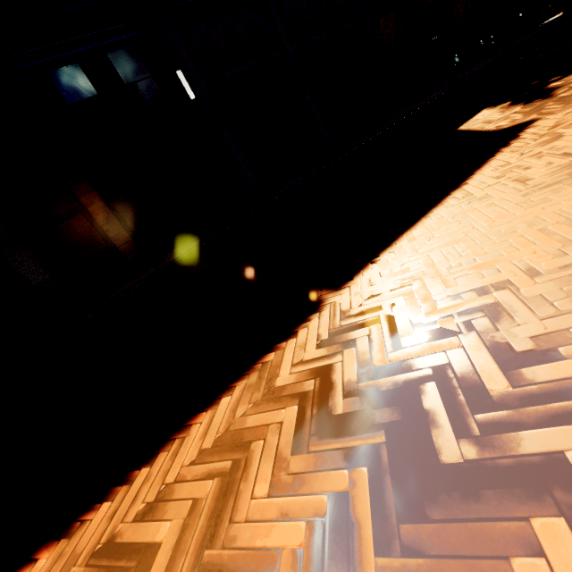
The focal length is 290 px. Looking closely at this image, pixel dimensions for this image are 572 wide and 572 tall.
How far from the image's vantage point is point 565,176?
2207 millimetres

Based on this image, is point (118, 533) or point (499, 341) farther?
point (118, 533)

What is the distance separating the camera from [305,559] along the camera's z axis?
0.96 m

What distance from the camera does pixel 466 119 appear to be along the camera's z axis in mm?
5953

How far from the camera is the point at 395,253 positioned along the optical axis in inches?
97.4

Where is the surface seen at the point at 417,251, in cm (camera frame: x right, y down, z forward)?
(107, -28, 231)

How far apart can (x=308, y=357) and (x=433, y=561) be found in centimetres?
112

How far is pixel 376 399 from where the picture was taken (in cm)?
134

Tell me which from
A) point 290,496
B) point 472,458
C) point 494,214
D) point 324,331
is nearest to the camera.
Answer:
point 472,458

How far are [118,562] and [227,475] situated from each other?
57cm

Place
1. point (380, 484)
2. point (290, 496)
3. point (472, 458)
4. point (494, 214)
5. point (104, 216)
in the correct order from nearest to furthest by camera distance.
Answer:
point (472, 458) < point (380, 484) < point (290, 496) < point (494, 214) < point (104, 216)

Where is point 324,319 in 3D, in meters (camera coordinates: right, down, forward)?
(0.29, 0.25, 2.12)

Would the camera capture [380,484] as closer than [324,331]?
Yes

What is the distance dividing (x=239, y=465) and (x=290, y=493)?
1.14 feet

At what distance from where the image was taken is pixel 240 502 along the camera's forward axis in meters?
1.23

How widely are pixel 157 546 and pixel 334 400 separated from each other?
1000 mm

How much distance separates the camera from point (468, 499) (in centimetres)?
89

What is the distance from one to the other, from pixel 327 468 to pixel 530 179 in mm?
2835

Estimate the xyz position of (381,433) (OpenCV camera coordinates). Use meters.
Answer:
(0.40, 0.62, 1.19)

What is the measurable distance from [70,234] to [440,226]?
401 inches

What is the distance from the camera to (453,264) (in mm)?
1945

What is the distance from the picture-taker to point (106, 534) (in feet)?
4.70
